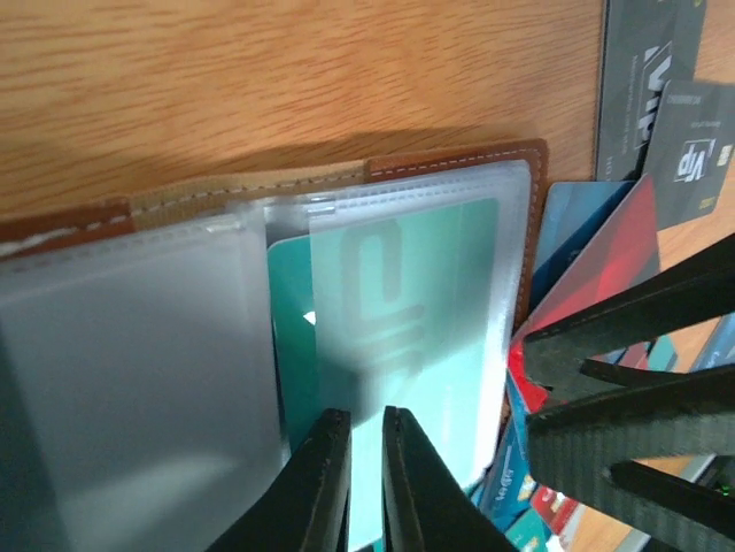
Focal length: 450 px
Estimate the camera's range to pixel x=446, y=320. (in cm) 10.3 cm
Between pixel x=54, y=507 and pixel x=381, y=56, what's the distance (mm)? 90 mm
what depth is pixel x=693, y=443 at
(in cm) 7.5 cm
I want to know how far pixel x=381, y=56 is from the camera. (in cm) 8.4 cm
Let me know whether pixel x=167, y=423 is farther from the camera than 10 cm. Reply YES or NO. NO
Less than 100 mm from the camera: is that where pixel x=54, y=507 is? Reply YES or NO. YES
